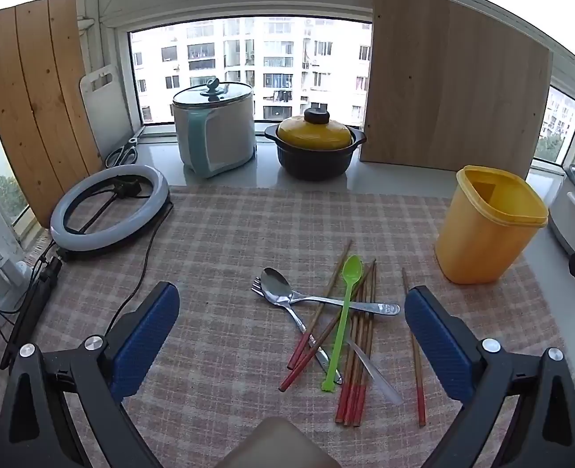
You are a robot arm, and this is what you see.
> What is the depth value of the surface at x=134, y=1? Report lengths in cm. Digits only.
37.8
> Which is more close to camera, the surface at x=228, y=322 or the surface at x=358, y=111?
surface at x=228, y=322
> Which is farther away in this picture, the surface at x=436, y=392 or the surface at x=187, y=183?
surface at x=187, y=183
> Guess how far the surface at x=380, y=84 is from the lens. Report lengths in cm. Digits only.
48.2
